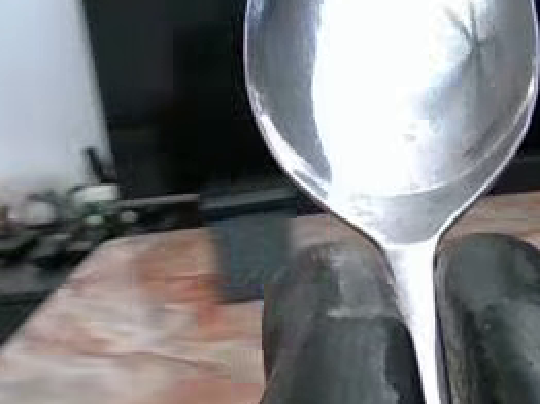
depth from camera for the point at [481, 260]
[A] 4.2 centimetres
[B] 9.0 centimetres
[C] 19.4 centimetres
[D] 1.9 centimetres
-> B
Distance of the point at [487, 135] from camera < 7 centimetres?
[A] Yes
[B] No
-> B
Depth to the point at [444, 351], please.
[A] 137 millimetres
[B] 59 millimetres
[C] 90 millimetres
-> C
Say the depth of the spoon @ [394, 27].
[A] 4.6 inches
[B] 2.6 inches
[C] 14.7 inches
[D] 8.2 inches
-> A
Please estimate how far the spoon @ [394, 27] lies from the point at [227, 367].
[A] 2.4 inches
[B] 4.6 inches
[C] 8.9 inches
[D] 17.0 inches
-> D
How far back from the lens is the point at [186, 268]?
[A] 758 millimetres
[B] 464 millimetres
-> A
